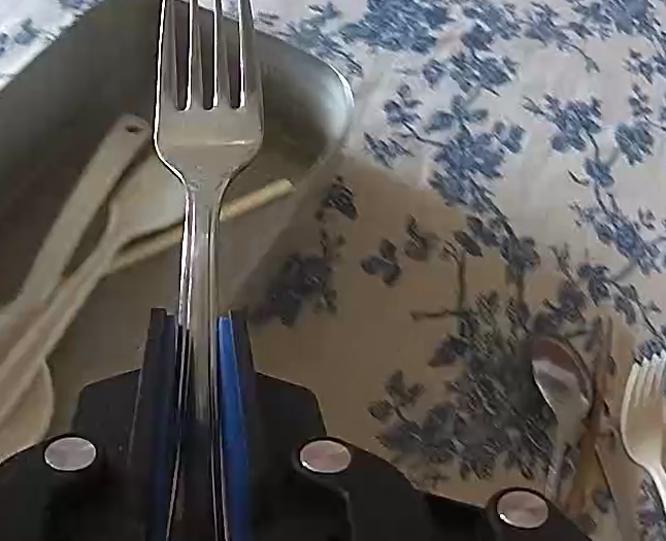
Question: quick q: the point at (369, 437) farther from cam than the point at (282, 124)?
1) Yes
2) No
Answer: 2

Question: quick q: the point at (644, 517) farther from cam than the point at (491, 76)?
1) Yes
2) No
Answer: 2

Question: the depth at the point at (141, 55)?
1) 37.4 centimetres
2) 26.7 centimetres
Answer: 2

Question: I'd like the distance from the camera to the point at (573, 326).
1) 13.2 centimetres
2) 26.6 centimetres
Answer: 2

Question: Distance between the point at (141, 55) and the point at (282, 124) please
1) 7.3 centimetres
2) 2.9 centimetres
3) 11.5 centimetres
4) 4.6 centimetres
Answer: 1

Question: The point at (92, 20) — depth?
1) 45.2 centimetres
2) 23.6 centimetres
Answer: 2

